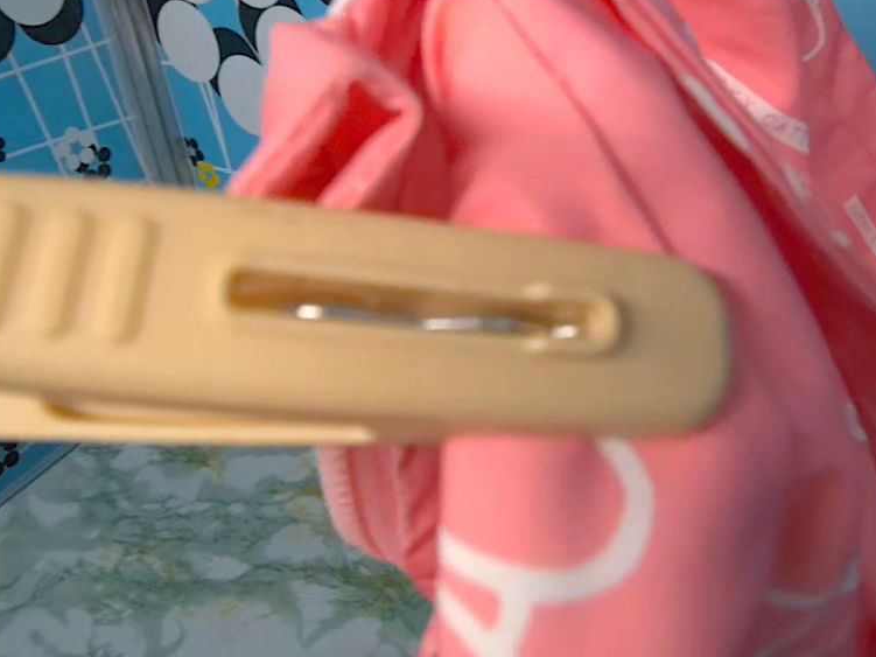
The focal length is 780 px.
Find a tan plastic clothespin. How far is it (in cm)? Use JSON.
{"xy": [85, 312], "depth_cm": 4.8}
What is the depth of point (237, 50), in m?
0.87
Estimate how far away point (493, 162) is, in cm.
6.5
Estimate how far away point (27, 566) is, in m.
0.72
